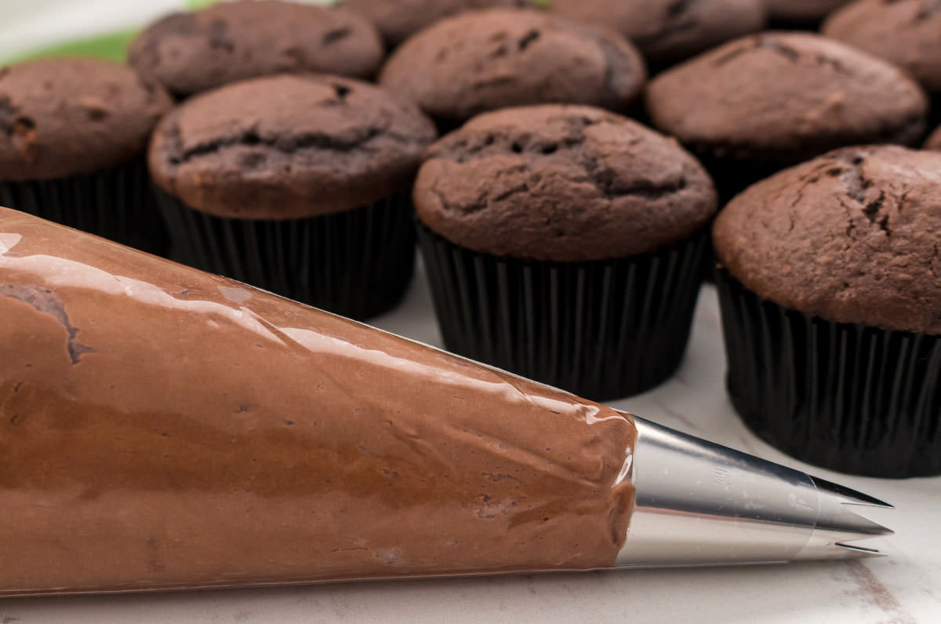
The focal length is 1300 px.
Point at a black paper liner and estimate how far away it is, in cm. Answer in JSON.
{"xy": [568, 314], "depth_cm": 29.9}
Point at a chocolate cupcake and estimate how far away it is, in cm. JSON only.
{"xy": [564, 246], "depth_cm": 28.8}
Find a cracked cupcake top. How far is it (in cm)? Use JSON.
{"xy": [561, 187], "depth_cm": 28.7}
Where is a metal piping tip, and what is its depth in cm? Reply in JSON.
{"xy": [735, 507], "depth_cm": 24.5}
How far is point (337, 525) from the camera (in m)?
0.240
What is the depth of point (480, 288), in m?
0.303
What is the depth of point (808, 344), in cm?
27.4
